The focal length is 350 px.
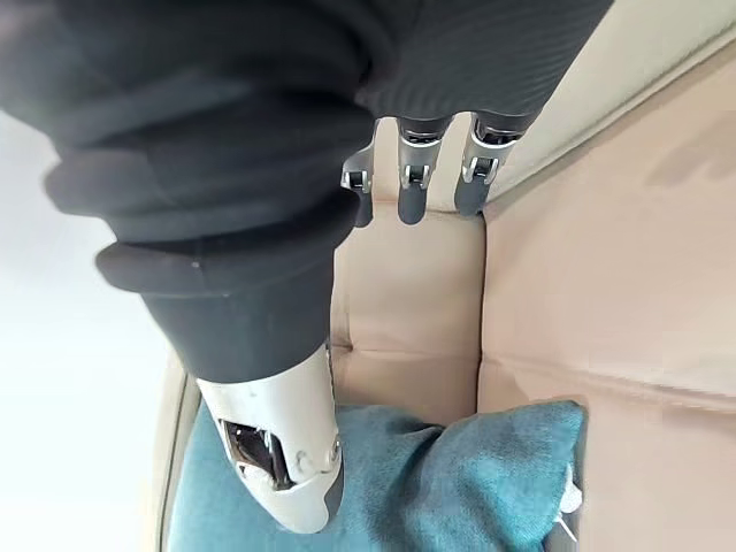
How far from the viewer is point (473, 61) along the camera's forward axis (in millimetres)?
59

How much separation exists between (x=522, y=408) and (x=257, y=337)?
0.916 feet

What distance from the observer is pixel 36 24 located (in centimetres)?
3.4

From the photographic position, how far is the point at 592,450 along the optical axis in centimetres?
25.2

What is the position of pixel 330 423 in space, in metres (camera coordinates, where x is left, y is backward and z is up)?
(0.008, -0.104, -0.040)

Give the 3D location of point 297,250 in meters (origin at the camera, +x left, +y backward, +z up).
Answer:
(0.011, -0.064, 0.007)

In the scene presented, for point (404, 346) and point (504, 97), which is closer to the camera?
point (504, 97)

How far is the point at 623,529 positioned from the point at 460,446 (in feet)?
0.382

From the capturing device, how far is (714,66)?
0.197 m

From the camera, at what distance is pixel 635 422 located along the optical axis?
0.746ft

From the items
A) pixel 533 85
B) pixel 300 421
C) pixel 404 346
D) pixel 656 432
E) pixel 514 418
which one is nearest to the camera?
pixel 533 85

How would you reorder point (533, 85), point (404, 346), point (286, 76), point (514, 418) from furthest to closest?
1. point (404, 346)
2. point (514, 418)
3. point (533, 85)
4. point (286, 76)

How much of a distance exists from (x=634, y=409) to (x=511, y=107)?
24.5 centimetres

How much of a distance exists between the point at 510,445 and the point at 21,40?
0.317 metres

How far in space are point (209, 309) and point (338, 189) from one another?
34mm

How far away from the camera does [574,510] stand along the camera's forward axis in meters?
0.256

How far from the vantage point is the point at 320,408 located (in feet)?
0.317

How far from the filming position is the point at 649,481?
0.213m

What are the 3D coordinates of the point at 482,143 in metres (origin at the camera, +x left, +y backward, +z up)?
(-0.047, -0.132, 0.056)

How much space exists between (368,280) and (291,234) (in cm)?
46.3

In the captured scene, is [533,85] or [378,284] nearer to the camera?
[533,85]

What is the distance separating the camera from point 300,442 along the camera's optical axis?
0.099m

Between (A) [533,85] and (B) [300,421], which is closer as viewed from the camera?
(A) [533,85]
